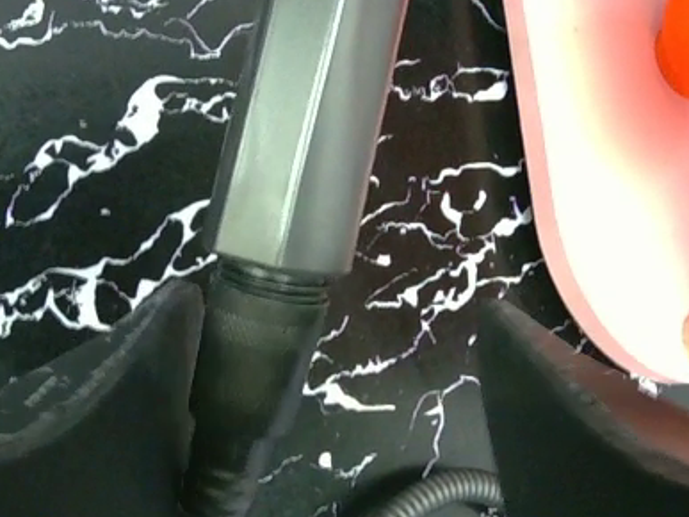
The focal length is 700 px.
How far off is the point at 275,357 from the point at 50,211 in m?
0.17

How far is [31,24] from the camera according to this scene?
0.26m

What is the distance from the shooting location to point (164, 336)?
0.377 ft

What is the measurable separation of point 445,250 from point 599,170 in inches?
3.76

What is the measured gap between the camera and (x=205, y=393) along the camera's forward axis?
9.2cm

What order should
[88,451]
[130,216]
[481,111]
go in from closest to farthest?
1. [88,451]
2. [130,216]
3. [481,111]

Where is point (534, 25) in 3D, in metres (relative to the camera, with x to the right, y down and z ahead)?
(0.100, -0.122, 0.359)

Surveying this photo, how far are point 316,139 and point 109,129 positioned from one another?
0.598ft

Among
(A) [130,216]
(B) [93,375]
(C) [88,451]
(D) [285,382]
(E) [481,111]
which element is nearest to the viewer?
(C) [88,451]

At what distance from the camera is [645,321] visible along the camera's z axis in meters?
0.35

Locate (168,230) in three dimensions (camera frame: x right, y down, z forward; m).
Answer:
(-0.069, -0.011, 0.274)

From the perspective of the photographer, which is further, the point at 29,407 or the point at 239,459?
the point at 239,459

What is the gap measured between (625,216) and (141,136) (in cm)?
24.4

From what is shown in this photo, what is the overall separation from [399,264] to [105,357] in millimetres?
229

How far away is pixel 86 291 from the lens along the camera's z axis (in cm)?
25.5

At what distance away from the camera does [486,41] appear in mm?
377

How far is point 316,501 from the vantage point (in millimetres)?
281

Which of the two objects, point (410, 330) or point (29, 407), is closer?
point (29, 407)

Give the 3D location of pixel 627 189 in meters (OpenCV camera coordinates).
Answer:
(0.149, -0.036, 0.364)

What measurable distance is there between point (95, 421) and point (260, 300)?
38 mm

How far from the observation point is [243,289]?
0.12 m

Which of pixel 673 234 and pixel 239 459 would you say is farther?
pixel 673 234

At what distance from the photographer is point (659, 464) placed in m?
0.04
